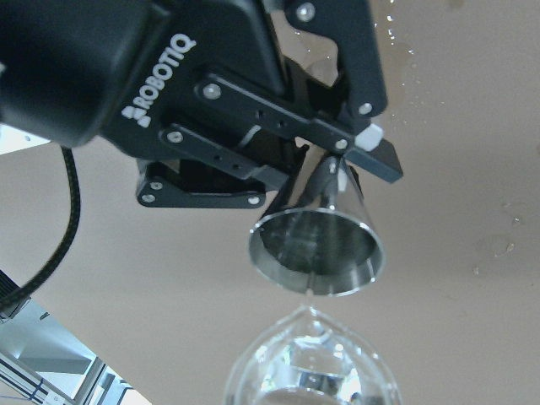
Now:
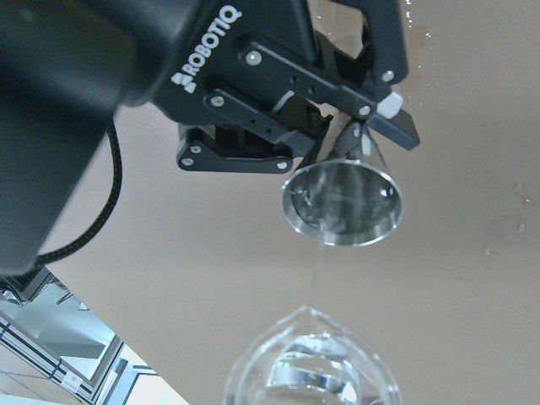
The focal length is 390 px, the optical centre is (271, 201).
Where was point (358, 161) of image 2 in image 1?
[332, 208]
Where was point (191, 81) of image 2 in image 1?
[145, 115]
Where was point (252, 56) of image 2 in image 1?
[211, 90]
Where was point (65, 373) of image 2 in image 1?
[46, 393]
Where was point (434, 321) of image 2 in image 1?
[423, 340]
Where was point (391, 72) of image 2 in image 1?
[368, 105]
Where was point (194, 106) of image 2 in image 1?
[151, 141]
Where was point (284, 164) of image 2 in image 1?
[256, 199]
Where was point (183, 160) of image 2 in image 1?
[143, 197]
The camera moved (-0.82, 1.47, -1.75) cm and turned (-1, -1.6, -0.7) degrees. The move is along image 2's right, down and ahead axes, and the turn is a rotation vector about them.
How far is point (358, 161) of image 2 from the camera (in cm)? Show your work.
In image 1: (332, 208)
Lens distortion: small
Corrected for the turn = (332, 208) rotated by (1, 1.6, 0.7) degrees = (343, 202)
Parallax in y = 202 − 161 = 41 px
Pixels from centre = 202 − 201 = 1 px
Depth = (focal length × move down − pixels from centre × move ahead) / parallax = (390 × 1.47 − 1 × (-1.75)) / 41 = (573.3 − (-1.75)) / 41 = 575.05 / 41 = 14.0 cm
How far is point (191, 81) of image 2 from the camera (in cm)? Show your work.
In image 1: (145, 115)
Lens distortion: small
Corrected for the turn = (145, 115) rotated by (1, 1.6, 0.7) degrees = (158, 107)
Parallax in x = 158 − 191 = -33 px
Pixels from centre = 158 − 271 = -113 px
Depth = (focal length × move right − pixels from centre × move ahead) / parallax = (390 × (-0.82) − (-113) × (-1.75)) / (-33) = (-319.8 − 197.75) / (-33) = -517.55 / (-33) = 15.7 cm
